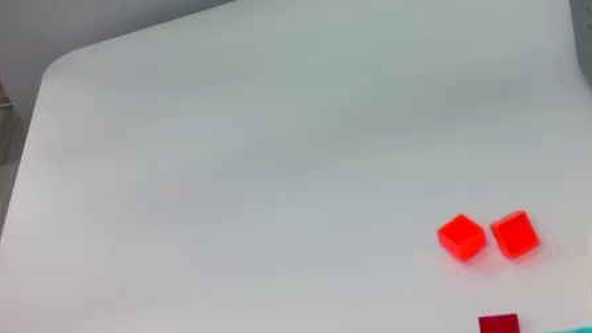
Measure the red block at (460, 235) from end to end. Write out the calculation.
Physical size ≈ 1.8 cm
Endpoints: (449, 223), (477, 252)
Apparent size = √((477 − 449)² + (252 − 223)²) = 40 px
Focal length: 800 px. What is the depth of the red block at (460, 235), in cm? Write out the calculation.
Distance from the camera = focal length × physical size ÷ apparent size = 800 × 1.8 ÷ 40 = 36.0 cm
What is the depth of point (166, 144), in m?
0.519
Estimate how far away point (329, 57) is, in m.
0.557
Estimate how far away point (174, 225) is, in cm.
44.7
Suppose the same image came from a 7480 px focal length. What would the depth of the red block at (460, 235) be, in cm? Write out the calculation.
Distance from the camera = focal length × physical size ÷ apparent size = 7480 × 1.8 ÷ 40 = 336.6 cm
